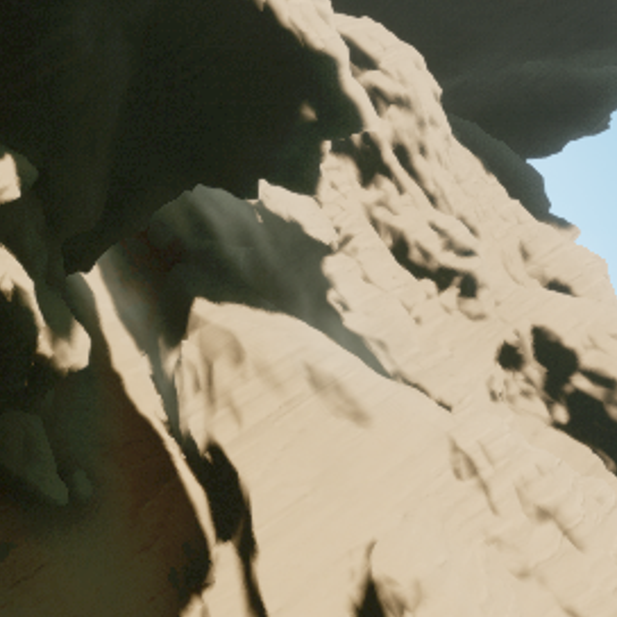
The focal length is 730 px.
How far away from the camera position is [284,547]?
32.2 metres

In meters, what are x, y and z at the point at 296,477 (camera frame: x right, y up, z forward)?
(-0.88, -7.96, 34.87)

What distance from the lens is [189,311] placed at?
41709 mm

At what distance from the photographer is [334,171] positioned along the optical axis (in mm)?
53647

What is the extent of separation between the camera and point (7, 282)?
56.0 feet

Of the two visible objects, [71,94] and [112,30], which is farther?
[112,30]

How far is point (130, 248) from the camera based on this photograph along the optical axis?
47562mm

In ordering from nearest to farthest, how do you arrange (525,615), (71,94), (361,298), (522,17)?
(71,94) < (525,615) < (361,298) < (522,17)

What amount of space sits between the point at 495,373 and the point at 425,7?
39.6 metres

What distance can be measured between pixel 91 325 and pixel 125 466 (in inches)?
369

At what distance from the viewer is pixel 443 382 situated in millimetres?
43589

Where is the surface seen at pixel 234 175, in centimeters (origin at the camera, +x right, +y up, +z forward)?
(-331, 562, 3068)

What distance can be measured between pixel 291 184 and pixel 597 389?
92.8 ft

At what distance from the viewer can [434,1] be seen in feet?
234

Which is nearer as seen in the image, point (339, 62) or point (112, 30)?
point (112, 30)

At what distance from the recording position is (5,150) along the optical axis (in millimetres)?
17911

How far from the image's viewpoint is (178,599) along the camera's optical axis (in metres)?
31.2

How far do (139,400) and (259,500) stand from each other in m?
9.66

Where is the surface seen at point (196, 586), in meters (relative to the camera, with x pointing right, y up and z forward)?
(-5.24, -12.53, 32.45)

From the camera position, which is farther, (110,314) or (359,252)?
(359,252)

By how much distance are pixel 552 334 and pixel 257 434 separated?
2476 cm

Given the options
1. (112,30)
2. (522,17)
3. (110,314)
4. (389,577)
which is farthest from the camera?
(522,17)

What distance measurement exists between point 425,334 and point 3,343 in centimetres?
3383
